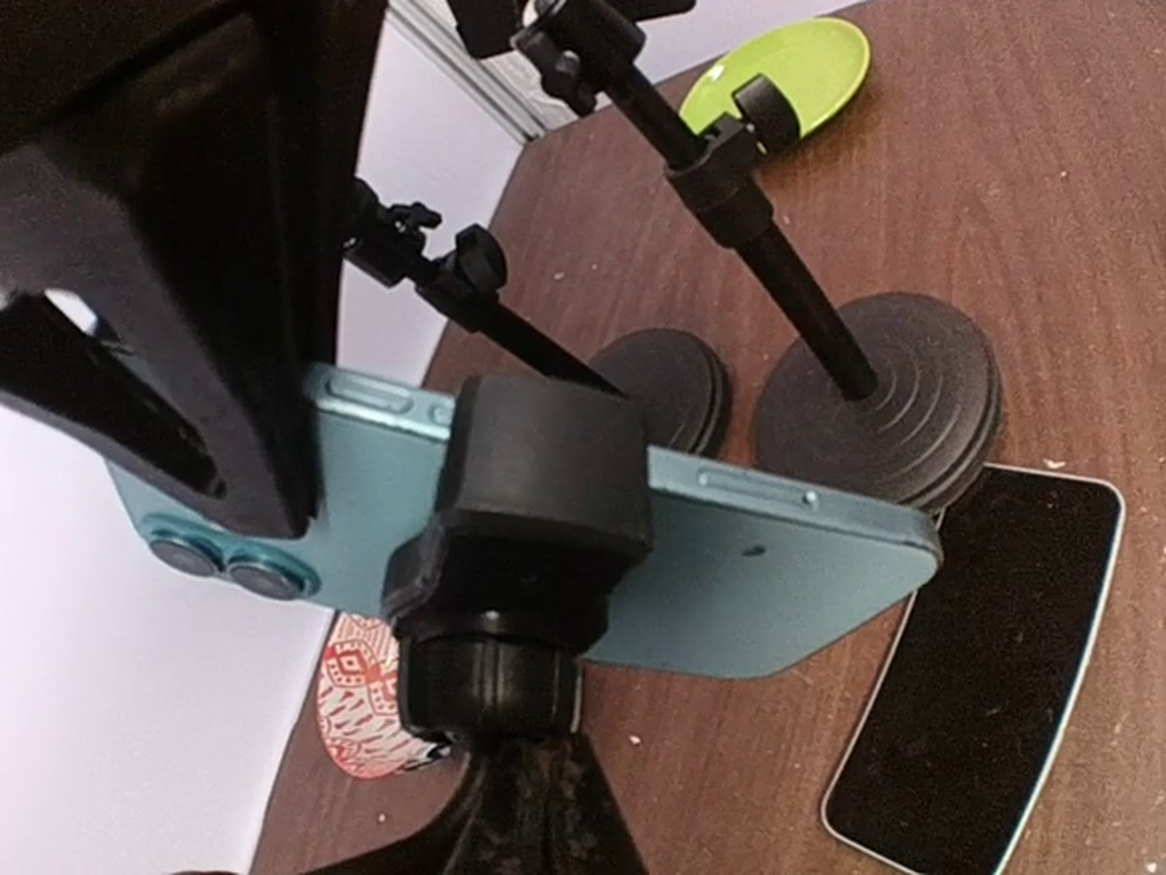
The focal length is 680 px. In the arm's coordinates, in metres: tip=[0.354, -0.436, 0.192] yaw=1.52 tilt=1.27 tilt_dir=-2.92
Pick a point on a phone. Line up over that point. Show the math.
Phone: pixel (949, 759)
Spot straight below the gripper: (545, 762)
Offset right in the picture ≈ 0.031 m
Offset up in the picture ≈ 0.012 m
Picture right, in the arm's axes = (cos(yaw), sin(yaw)) = (cos(1.52), sin(1.52)) = (0.051, 0.999)
Picture up, in the arm's axes = (-sin(yaw), cos(yaw)) = (-0.999, 0.051)
Move = offset right × picture right + offset up × picture up = 0.031 × (0.051, 0.999) + 0.012 × (-0.999, 0.051) = (-0.010, 0.032) m
Goal = tip + move = (0.354, -0.436) + (-0.010, 0.032) = (0.344, -0.404) m
Length of the move = √((-0.010)² + 0.032²) = 0.034 m
Lined up before the move (within 0.02 m)? 0.034 ≥ 0.02, so no
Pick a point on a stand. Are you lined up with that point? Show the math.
Stand: pixel (880, 406)
Spot straight below the gripper: (545, 762)
Offset right in the picture ≈ 0.050 m
Offset up in the picture ≈ 0.146 m
Picture right, in the arm's axes = (cos(yaw), sin(yaw)) = (cos(1.52), sin(1.52)) = (0.051, 0.999)
Picture up, in the arm's axes = (-sin(yaw), cos(yaw)) = (-0.999, 0.051)
Move = offset right × picture right + offset up × picture up = 0.050 × (0.051, 0.999) + 0.146 × (-0.999, 0.051) = (-0.143, 0.057) m
Goal = tip + move = (0.354, -0.436) + (-0.143, 0.057) = (0.211, -0.379) m
Length of the move = √((-0.143)² + 0.057²) = 0.154 m
Lined up (within 0.02 m)? 0.154 ≥ 0.02, so no
